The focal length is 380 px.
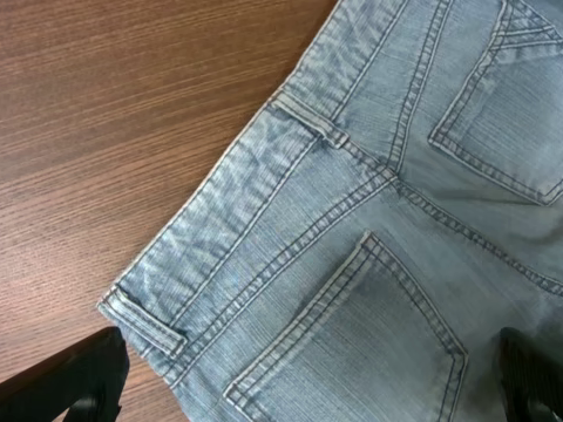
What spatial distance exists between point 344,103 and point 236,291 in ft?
0.457

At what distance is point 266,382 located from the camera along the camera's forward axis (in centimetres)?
23.3

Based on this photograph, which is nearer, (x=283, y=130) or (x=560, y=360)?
(x=560, y=360)

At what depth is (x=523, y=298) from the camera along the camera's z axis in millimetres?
252

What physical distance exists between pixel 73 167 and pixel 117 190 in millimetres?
28

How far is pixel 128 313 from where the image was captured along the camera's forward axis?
0.231 meters

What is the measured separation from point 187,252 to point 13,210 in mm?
98

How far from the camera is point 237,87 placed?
243mm

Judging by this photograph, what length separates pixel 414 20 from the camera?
0.845 ft

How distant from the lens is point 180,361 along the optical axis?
230 mm

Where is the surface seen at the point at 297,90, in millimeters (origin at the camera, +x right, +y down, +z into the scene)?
(11, -78, 247)

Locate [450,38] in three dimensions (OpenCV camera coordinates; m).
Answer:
(0.120, -0.123, 0.260)

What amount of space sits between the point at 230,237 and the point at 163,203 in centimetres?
4.5

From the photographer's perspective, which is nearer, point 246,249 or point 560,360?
point 560,360

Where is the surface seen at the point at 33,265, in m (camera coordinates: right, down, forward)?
(-0.140, 0.031, 0.227)

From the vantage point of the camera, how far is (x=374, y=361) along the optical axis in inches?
9.49

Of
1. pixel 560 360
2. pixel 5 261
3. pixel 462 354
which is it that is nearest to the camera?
pixel 560 360

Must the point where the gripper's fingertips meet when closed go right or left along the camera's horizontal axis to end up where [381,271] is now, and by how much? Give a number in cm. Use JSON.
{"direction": "right", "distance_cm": 5.9}

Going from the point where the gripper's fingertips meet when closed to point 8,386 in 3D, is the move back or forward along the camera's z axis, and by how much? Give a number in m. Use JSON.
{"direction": "back", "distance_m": 0.026}

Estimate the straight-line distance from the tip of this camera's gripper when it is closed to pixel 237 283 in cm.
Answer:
14.6

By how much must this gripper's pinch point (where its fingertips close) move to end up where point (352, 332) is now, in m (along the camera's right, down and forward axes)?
(0.038, 0.044, 0.146)

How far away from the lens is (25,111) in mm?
231

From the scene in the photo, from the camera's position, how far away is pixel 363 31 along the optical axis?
0.831 feet

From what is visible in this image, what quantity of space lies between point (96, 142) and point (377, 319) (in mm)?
204

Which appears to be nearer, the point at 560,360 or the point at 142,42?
the point at 560,360

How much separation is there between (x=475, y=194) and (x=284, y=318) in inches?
6.18

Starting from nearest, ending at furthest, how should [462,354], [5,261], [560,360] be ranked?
[560,360] → [5,261] → [462,354]
